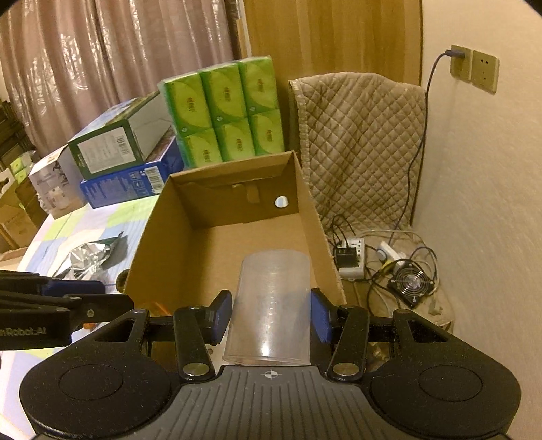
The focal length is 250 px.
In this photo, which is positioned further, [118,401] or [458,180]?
[458,180]

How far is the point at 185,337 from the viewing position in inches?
2.80

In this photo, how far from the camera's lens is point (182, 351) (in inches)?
2.50

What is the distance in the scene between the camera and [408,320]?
0.247 ft

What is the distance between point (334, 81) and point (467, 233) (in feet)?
1.75

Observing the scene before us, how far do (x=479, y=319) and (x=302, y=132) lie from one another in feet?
2.30

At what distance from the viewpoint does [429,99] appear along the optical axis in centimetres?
59.6

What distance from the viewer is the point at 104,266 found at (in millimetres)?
438

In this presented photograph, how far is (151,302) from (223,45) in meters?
1.36

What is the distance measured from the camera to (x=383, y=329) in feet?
0.26

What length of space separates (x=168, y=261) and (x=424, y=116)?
76.5cm

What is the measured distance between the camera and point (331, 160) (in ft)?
2.26

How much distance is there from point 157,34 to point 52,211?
45.41 inches

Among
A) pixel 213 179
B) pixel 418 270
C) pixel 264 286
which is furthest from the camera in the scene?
pixel 418 270

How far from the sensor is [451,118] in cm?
52.2

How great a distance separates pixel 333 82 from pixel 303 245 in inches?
17.63

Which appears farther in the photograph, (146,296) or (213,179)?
(213,179)

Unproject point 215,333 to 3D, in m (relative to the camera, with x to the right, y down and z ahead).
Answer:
(-0.022, 0.046, 0.094)

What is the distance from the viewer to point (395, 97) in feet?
1.95

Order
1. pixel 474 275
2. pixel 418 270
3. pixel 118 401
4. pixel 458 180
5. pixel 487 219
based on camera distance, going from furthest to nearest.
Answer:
pixel 418 270 → pixel 458 180 → pixel 474 275 → pixel 487 219 → pixel 118 401

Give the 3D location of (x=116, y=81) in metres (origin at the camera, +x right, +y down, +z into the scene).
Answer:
(-0.925, -0.856, 1.172)

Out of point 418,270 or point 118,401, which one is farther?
point 418,270

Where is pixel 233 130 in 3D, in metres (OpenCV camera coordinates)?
(-0.086, -0.207, 0.560)
